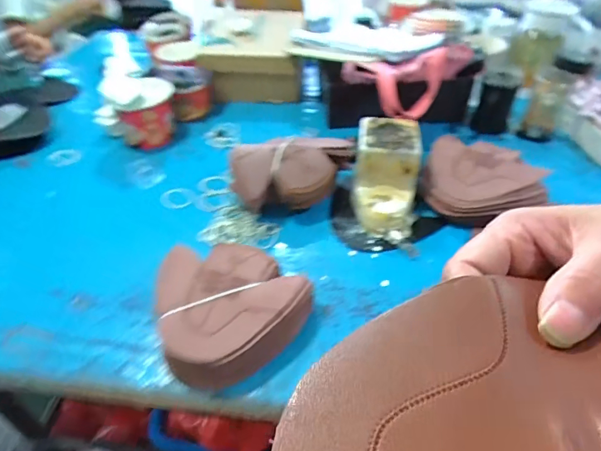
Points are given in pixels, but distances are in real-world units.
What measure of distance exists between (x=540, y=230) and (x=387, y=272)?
0.464 m

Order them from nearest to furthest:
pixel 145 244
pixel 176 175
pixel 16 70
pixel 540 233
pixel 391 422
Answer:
pixel 391 422 < pixel 540 233 < pixel 145 244 < pixel 176 175 < pixel 16 70

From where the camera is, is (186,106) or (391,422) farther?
(186,106)

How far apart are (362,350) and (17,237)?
0.766 meters

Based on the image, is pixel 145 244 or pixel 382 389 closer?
pixel 382 389

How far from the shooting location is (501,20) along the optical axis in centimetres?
152.1

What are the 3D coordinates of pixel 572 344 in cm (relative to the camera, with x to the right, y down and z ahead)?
(9.9, 4.3, 15.3)

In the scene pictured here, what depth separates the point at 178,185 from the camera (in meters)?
0.812

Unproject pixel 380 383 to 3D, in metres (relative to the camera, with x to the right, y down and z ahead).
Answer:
(0.027, 0.053, 0.143)

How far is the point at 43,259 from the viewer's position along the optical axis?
2.257 feet

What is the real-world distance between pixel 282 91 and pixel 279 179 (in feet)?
1.546

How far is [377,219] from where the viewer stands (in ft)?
2.289

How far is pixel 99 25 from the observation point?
1.885 meters

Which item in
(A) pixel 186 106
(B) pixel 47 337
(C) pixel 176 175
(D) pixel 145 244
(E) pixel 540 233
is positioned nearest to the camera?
(E) pixel 540 233

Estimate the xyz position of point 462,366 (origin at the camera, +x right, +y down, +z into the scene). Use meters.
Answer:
(0.055, 0.048, 0.145)

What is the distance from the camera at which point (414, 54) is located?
38.13 inches

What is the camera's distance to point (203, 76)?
1.002 meters

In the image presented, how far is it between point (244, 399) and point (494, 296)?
42.1 centimetres

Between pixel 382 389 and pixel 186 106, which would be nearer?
pixel 382 389

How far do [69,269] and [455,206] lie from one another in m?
0.631

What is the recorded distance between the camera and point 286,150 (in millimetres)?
753

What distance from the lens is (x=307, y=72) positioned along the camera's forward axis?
3.889 ft

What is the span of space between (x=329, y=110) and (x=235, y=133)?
0.781ft
